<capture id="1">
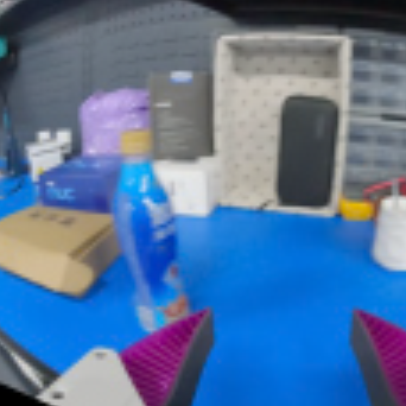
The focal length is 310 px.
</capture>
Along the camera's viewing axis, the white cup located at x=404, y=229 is thirty-six centimetres out.
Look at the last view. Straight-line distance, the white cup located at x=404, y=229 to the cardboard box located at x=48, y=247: forty-nine centimetres.
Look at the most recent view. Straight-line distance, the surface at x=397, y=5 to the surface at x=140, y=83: seventy-six centimetres.
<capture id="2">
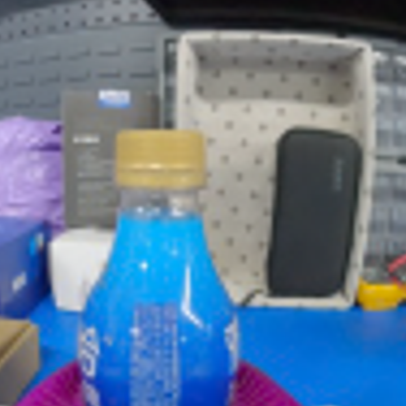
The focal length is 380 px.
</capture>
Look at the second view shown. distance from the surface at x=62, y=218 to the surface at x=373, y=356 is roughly forty-five centimetres
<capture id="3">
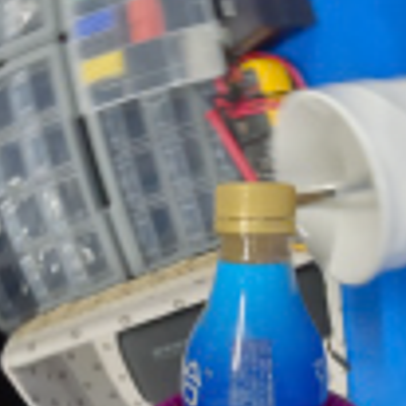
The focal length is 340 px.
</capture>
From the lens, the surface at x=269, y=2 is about twenty-three centimetres away.
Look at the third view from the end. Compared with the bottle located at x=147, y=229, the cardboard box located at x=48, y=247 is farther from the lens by twelve centimetres.
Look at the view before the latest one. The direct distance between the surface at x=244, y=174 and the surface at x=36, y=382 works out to thirty-eight centimetres.
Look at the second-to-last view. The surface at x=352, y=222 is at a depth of forty-seven centimetres.
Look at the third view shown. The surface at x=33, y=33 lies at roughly thirty centimetres from the camera.
